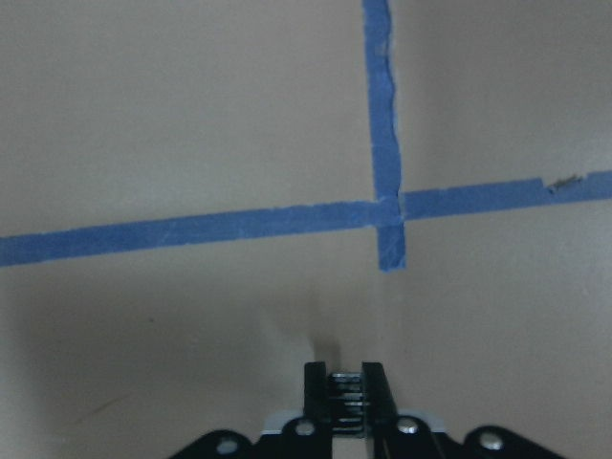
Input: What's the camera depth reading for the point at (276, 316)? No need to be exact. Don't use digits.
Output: Sixteen centimetres.
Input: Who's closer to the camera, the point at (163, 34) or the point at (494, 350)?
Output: The point at (163, 34).
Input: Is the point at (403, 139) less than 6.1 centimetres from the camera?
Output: No.
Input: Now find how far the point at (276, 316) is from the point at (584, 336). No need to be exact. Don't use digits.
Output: Twelve centimetres.
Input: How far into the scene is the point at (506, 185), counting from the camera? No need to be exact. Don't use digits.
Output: Sixteen centimetres.
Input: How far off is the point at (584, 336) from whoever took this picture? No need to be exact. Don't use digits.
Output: Seventeen centimetres.
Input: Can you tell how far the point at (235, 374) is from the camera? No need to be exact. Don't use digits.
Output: Sixteen centimetres.
